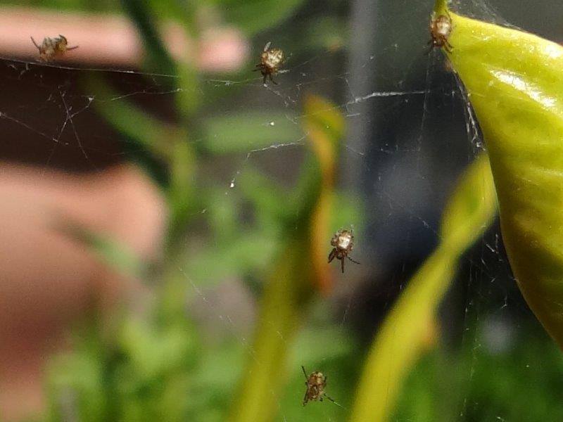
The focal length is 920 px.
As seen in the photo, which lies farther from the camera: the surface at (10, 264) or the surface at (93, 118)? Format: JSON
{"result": "surface at (10, 264)"}
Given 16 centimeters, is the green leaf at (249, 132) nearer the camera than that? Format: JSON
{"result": false}
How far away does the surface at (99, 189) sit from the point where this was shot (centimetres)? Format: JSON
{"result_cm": 23.9}
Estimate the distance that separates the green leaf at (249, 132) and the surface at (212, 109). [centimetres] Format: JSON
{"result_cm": 1.0}
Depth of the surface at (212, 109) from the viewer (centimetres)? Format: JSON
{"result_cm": 21.1}
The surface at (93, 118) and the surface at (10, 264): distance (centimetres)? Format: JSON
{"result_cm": 5.4}
